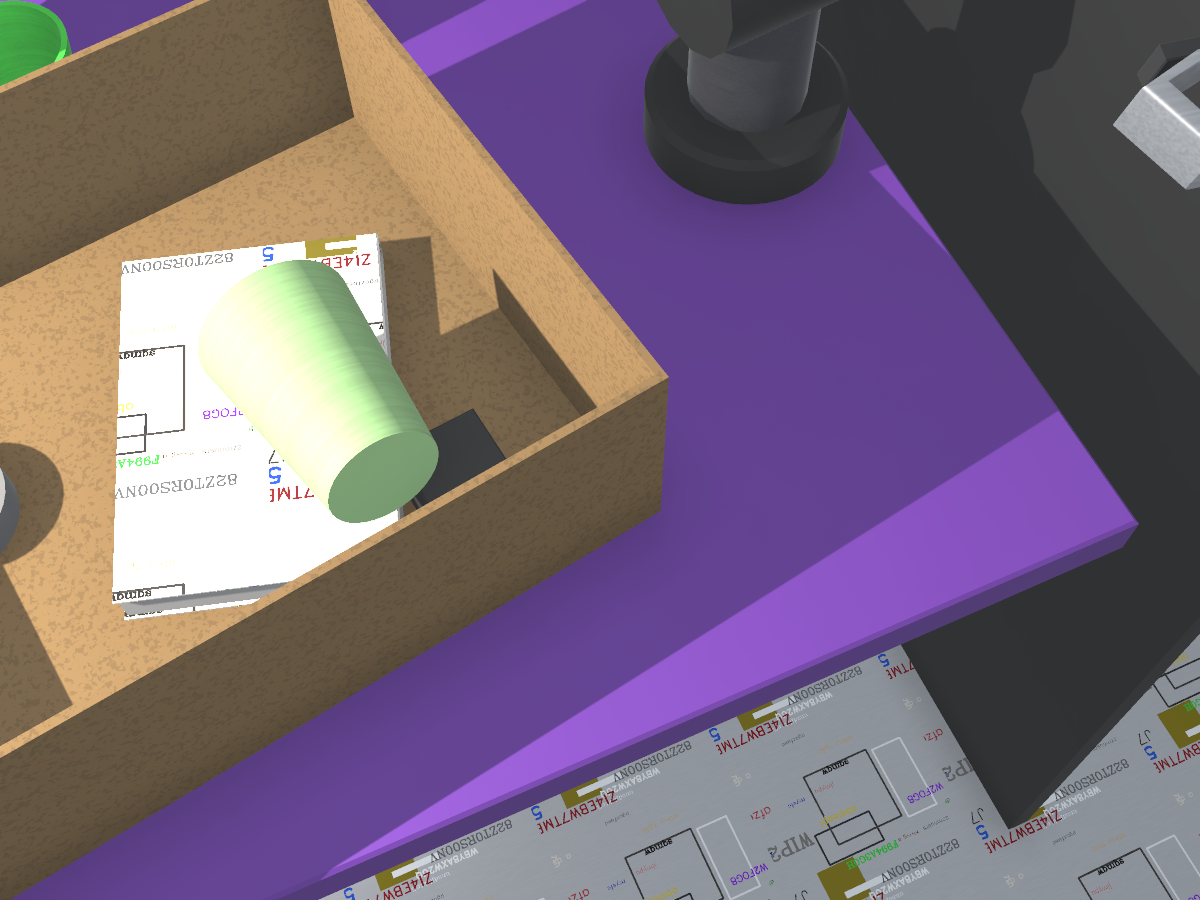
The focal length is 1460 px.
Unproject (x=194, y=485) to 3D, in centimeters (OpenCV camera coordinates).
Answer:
(-18.9, 1.7, 68.2)

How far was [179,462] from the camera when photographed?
688 mm

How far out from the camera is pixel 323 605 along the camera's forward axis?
0.572 meters

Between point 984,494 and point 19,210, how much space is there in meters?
0.495

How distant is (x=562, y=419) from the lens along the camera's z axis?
72.0 cm

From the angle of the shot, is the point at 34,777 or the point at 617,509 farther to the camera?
the point at 617,509

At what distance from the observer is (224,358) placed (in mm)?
643

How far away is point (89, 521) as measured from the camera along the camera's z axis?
0.695 meters

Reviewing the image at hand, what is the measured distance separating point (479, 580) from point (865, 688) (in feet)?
2.685

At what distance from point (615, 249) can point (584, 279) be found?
161 millimetres

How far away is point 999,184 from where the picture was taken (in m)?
0.920

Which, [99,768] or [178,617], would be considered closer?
[99,768]

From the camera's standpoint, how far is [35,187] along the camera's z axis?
2.380 ft

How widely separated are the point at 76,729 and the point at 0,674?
0.146 meters

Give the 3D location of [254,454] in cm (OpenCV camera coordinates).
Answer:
(-16.3, 0.2, 68.9)

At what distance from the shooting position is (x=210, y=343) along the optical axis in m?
0.648

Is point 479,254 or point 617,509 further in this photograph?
point 479,254
